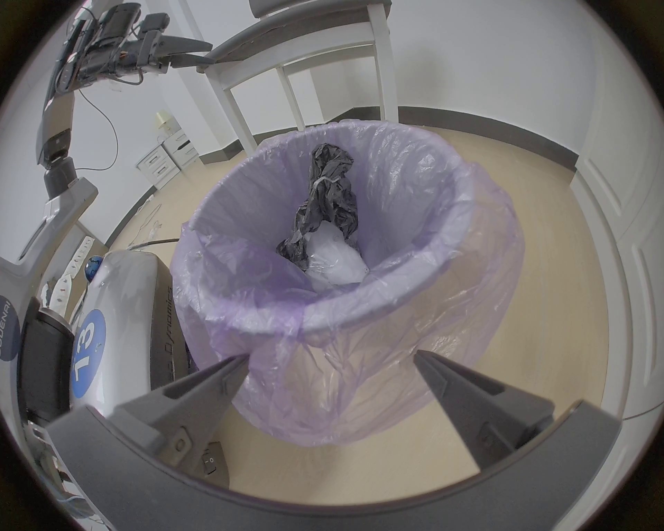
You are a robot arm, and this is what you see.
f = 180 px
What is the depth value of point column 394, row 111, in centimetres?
26.1 cm.

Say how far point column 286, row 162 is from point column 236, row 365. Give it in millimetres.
211 mm.

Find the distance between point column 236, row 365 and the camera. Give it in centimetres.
7.0 cm.

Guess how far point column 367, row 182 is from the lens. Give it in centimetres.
19.5 cm.

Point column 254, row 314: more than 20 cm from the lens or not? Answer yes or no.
No.

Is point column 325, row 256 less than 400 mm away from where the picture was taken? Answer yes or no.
Yes.

